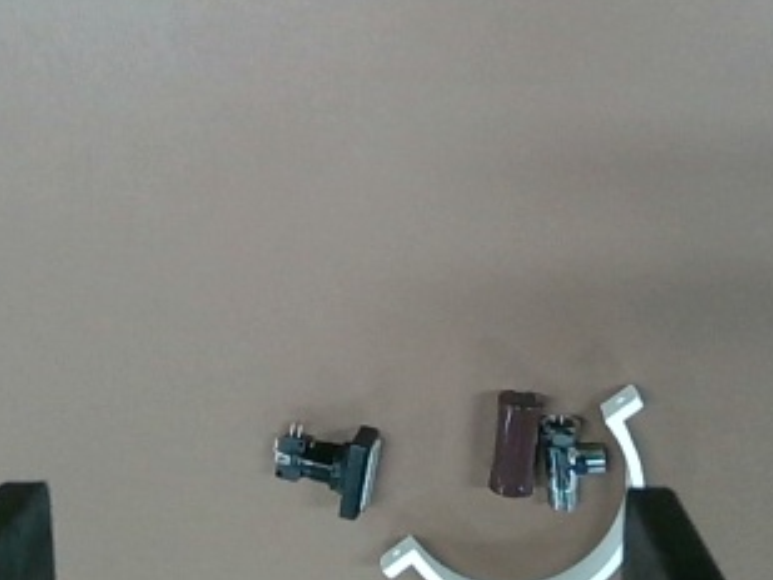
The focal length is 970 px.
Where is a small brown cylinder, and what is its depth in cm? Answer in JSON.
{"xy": [521, 408], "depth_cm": 60.1}
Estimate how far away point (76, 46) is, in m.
0.60
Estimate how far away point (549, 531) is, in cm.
63.6
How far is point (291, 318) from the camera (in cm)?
62.0
